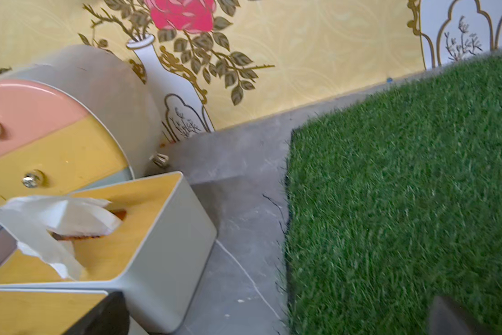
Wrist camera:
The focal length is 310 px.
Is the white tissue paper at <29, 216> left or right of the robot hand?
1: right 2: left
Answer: 2
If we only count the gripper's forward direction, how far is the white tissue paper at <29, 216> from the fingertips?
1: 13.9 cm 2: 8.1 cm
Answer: 1
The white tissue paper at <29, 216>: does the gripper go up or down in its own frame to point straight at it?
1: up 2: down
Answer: 2
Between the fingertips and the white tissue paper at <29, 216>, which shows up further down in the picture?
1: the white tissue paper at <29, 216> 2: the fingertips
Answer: 2
